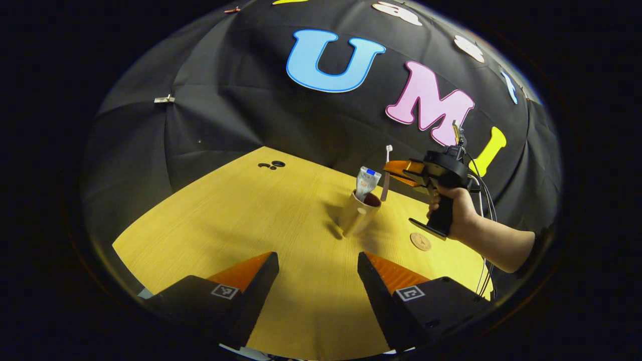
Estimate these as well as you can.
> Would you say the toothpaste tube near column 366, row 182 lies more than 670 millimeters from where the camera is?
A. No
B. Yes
A
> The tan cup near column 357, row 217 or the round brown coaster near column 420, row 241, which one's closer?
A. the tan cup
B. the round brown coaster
A
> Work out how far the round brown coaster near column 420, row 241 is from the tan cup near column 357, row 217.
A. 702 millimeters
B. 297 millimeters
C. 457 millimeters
B
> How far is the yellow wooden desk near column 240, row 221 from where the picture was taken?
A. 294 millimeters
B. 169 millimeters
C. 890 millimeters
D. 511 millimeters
A
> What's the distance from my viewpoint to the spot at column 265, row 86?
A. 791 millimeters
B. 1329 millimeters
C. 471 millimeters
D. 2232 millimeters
C
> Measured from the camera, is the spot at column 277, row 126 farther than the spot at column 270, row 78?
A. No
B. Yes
B
